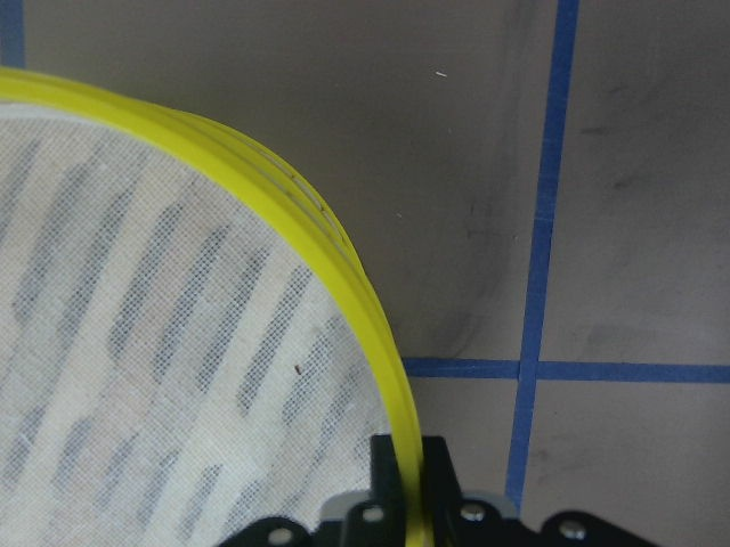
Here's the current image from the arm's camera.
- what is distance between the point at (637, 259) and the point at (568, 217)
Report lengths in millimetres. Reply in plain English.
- Measured point to point, the point at (637, 259) and the point at (568, 217) are 42 millimeters apart.
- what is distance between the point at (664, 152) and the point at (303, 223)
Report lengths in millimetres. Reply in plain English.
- Measured point to point, the point at (664, 152) and the point at (303, 223) are 208 millimeters apart.
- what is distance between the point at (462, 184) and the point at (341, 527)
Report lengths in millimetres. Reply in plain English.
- Measured point to point, the point at (462, 184) and the point at (341, 527) are 173 millimeters apart.
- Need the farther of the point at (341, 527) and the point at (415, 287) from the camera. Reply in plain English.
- Of the point at (341, 527) and the point at (415, 287), the one with the larger depth is the point at (415, 287).
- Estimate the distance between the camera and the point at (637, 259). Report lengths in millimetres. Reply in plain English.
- The range from the camera to the point at (637, 259) is 259 millimeters.
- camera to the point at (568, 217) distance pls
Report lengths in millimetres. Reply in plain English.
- Along the camera's viewing axis, the point at (568, 217) is 253 millimeters out.
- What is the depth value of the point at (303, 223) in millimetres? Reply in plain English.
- Judging by eye, the point at (303, 223) is 121 millimeters from the camera.
